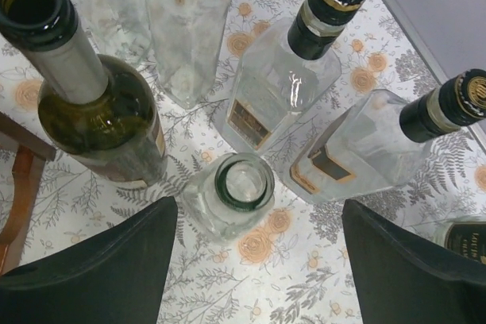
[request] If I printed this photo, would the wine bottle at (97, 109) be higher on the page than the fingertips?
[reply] Yes.
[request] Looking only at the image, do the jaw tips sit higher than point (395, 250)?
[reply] Yes.
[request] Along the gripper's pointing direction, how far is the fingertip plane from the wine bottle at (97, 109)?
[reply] Approx. 2.8in.
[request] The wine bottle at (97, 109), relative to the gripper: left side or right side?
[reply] From what I can see, left.
